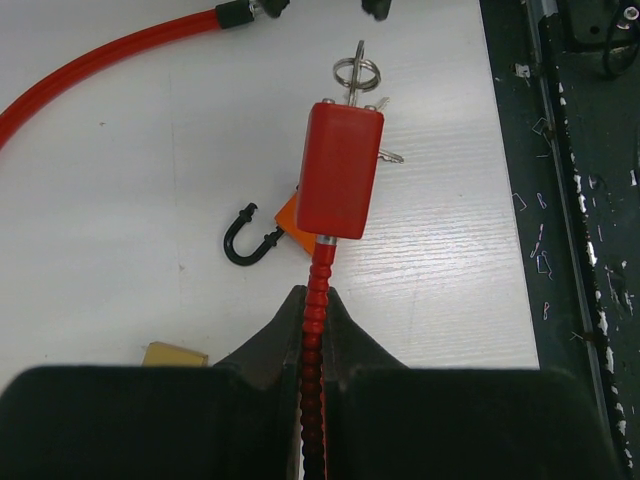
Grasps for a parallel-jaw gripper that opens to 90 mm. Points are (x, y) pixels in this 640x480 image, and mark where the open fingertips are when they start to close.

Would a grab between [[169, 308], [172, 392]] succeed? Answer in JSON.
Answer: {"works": true}

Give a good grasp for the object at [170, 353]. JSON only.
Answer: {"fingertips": [[180, 374], [181, 327]]}

